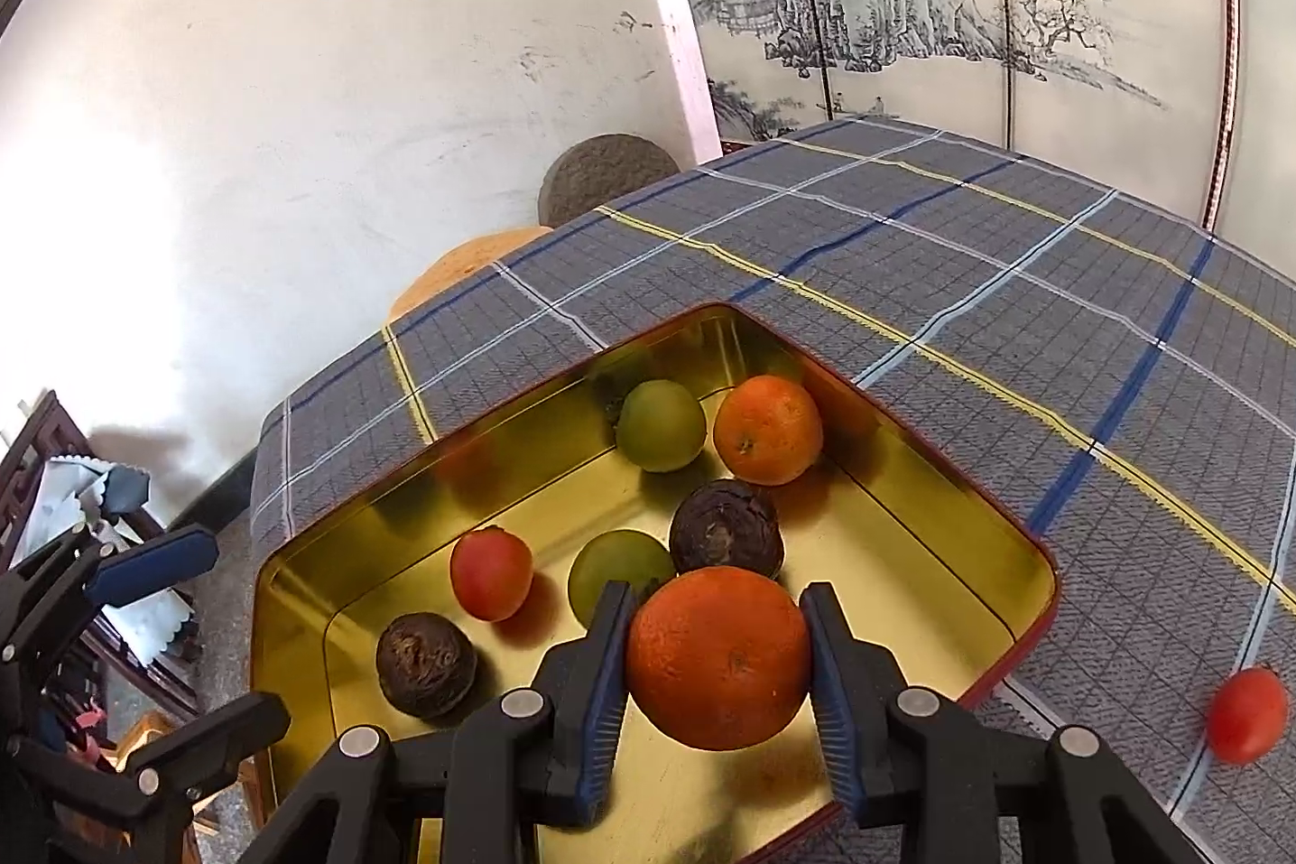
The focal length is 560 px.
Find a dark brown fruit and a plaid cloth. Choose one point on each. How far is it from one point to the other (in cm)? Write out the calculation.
Dark brown fruit: pixel (726, 521), depth ≈ 17.5 cm
Plaid cloth: pixel (1152, 427), depth ≈ 19.6 cm
Gap in the image plane ≈ 19.8 cm
Depth gap = 19.6 - 17.5 = 2.1 cm
Straight-line distance = sqrt(gap in the image plane^2 + depth gap^2) = sqrt(19.8^2 + 2.1^2) = 19.9 cm
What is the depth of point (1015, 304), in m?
0.270
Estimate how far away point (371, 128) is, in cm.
106.4
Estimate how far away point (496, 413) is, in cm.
20.4
